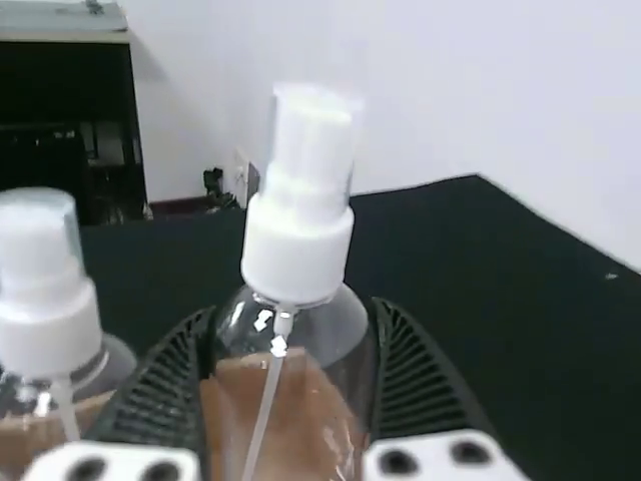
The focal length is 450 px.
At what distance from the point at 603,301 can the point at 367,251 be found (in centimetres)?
17.3

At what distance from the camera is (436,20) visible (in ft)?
1.721

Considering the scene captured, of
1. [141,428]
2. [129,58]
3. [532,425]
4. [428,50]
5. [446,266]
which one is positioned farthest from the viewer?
[129,58]

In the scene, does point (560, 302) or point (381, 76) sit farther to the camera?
point (381, 76)

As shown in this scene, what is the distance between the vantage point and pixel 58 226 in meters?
0.104

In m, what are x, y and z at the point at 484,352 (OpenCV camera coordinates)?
(0.106, 0.072, 0.285)

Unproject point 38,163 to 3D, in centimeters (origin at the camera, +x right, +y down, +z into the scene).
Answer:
(-97.1, -25.6, 160.3)

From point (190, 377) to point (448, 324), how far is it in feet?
0.776

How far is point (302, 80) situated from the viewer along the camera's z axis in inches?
33.93

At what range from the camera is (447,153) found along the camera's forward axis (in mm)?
553

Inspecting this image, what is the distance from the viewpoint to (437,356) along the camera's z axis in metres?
0.101

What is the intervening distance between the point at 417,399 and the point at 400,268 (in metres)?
0.261

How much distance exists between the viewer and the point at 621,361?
285mm

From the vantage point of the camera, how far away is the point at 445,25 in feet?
1.688

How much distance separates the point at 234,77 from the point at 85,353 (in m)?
1.179

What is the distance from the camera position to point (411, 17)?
559 mm

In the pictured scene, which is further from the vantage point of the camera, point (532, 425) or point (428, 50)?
point (428, 50)
